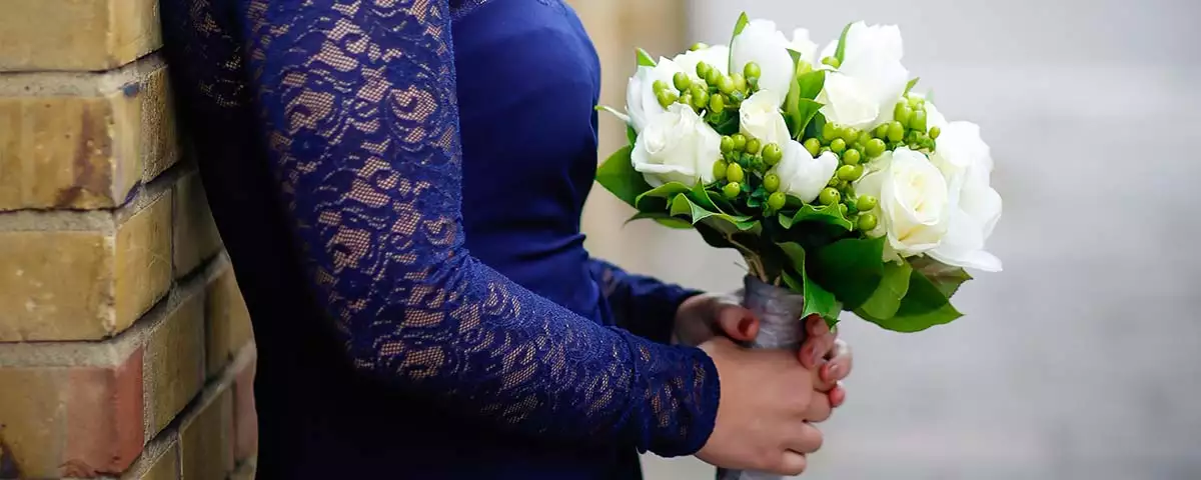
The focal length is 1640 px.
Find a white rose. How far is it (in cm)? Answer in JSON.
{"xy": [967, 197], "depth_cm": 105.2}
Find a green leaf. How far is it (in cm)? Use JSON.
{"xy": [918, 307], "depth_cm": 108.7}
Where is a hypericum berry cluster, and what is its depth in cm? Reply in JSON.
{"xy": [710, 90], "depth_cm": 104.1}
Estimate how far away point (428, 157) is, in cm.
86.5
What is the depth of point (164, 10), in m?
0.912
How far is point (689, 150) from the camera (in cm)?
102.2
